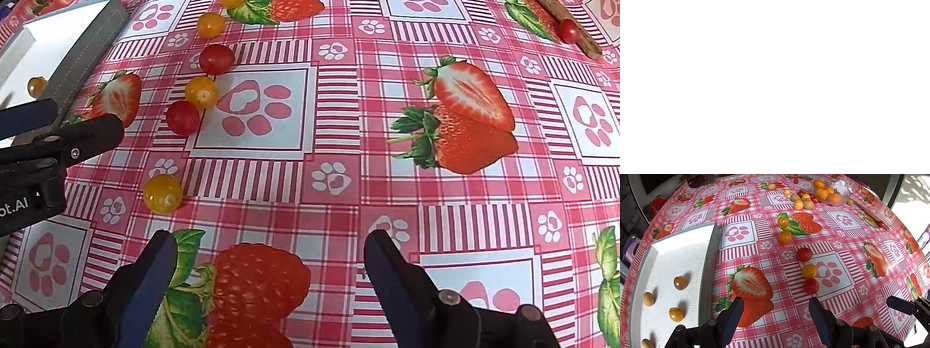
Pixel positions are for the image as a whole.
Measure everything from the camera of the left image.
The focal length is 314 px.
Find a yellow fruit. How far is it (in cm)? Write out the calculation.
Pixel: (162, 193)
Edges: (163, 173), (163, 215)
Apparent size = 215 - 173 = 42 px
True size ≈ 2.2 cm
Distance = focal length · true size / apparent size = 314 · 2.2 / 42 = 16.4 cm
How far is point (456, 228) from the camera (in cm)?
12.9
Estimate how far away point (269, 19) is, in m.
0.233
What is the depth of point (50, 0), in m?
0.382
